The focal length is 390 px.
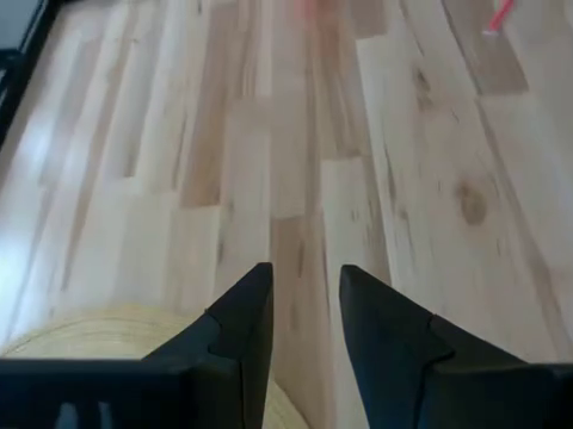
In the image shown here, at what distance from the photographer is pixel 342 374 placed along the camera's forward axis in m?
0.250

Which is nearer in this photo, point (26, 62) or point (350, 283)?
point (350, 283)

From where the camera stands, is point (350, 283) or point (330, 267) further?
point (330, 267)

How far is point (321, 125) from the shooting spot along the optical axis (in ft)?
1.157

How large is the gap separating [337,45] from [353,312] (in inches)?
14.41

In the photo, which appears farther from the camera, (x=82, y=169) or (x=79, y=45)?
(x=79, y=45)

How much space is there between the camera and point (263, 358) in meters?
0.081

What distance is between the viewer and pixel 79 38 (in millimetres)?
516

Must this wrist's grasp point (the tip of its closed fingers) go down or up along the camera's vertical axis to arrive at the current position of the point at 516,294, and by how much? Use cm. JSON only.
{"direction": "down", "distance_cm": 3.2}

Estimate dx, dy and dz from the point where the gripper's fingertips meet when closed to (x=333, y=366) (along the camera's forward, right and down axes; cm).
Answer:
(14.4, 2.3, 8.0)

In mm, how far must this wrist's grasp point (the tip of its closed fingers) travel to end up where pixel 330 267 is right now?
179

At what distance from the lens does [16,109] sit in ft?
1.547

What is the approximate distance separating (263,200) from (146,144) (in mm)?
150

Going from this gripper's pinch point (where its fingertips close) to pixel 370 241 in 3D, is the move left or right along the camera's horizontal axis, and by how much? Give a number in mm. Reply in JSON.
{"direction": "right", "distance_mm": 55}

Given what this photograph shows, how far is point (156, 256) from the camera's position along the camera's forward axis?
0.323 meters

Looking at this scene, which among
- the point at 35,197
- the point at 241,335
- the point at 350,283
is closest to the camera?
the point at 241,335

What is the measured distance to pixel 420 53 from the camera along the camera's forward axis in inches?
14.56

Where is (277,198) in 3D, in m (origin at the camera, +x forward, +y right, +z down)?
(0.325, -0.008, -0.013)

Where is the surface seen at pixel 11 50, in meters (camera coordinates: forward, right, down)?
(0.480, -0.350, -0.208)

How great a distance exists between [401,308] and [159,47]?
480 mm

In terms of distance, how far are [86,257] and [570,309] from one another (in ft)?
1.204

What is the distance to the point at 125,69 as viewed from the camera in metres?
0.458

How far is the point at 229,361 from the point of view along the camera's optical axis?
0.055 meters

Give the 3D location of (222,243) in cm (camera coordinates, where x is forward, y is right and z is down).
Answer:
(31.6, -5.2, 2.4)

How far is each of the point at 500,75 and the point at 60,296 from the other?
0.425 m

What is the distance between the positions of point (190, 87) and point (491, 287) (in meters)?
0.342

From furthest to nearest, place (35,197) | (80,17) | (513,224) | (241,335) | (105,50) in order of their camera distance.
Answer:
(80,17) → (105,50) → (35,197) → (513,224) → (241,335)
